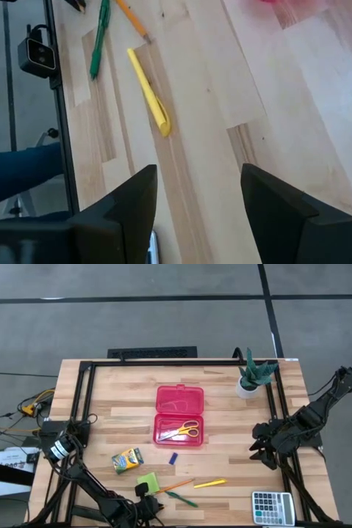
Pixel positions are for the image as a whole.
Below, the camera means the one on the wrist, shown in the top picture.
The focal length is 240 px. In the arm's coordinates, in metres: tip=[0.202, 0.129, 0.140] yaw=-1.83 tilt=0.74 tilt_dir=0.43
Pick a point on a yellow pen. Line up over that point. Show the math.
Yellow pen: pixel (149, 92)
Going straight down, the gripper lands at: (258, 175)
Gap right in the image ≈ -0.123 m
Gap up in the image ≈ 0.103 m
Image right, in the arm's axes = (cos(yaw), sin(yaw)) = (cos(-1.83), sin(-1.83)) = (-0.256, -0.967)
Image up, in the arm's axes = (-sin(yaw), cos(yaw)) = (0.967, -0.256)
Move = gap right × image right + gap up × image up = -0.123 × (-0.256, -0.967) + 0.103 × (0.967, -0.256) = (0.131, 0.093) m
New position = tip + move = (0.202, 0.129) + (0.131, 0.093) = (0.333, 0.222) m
Distance to move = √(0.131² + 0.093²) = 0.161 m
Already lined up (within 0.02 m)? 0.161 ≥ 0.02, so no
